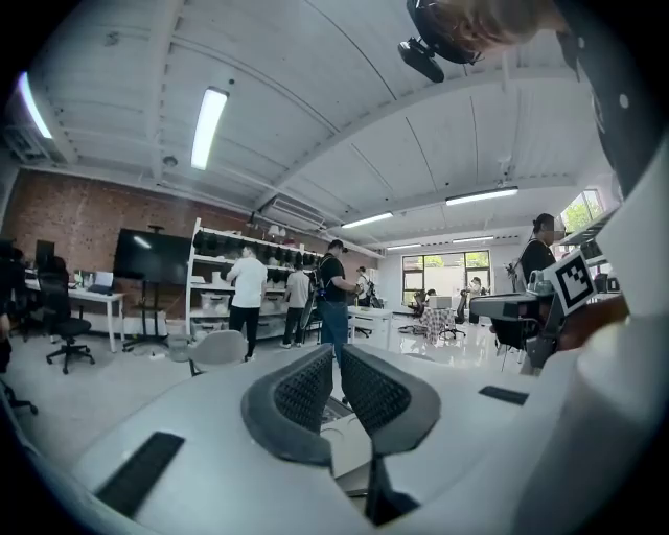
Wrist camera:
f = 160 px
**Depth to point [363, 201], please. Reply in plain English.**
I'd say 3.18 meters.

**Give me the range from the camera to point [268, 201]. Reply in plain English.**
That's 2.90 meters.

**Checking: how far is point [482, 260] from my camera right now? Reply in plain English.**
Depth: 4.48 meters.

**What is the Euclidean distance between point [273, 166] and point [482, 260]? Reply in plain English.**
It's about 6.79 meters.

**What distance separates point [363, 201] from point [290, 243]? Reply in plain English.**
It's about 1.82 meters.

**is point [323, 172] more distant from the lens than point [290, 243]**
No.

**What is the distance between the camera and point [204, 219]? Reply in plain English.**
Somewhere near 2.43 meters.

